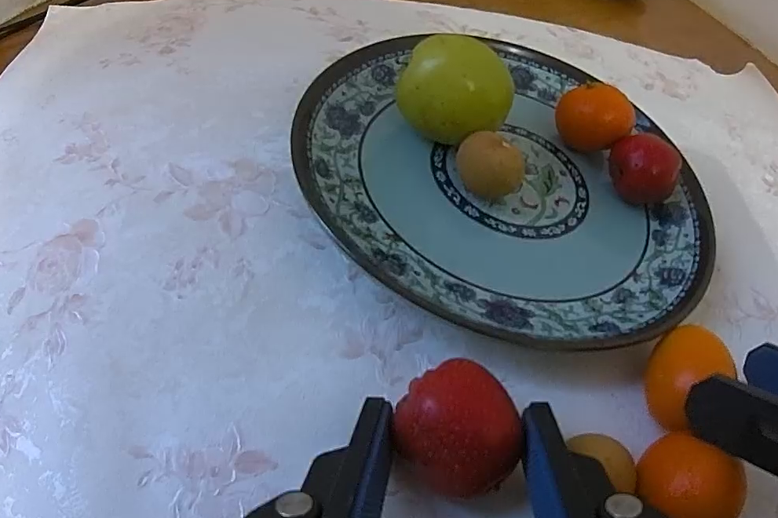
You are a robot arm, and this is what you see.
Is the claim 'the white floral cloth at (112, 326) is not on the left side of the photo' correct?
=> No.
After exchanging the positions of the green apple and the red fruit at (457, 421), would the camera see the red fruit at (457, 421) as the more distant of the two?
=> Yes.
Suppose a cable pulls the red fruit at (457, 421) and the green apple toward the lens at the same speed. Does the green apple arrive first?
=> No.
